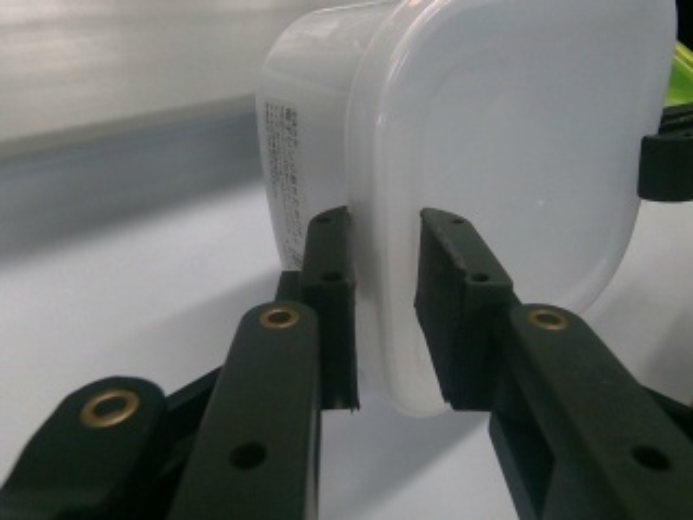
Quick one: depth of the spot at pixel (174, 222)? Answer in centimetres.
Maybe 19.6 cm.
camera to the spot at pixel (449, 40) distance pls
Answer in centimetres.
Looks like 11.0 cm.
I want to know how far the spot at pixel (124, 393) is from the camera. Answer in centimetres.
The spot at pixel (124, 393) sits about 6.2 cm away.
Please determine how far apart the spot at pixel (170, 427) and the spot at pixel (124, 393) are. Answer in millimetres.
Around 8 mm.
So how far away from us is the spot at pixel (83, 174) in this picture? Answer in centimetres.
I'd say 19.5 cm.
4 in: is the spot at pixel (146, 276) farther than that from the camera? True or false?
true
